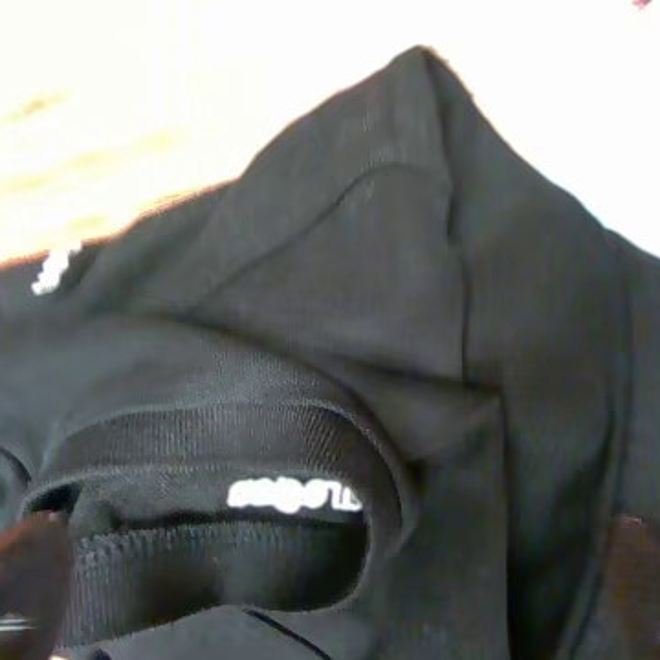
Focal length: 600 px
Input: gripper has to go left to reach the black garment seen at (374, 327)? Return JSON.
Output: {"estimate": false}
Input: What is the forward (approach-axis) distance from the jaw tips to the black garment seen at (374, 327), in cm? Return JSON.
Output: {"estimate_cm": 9.0}
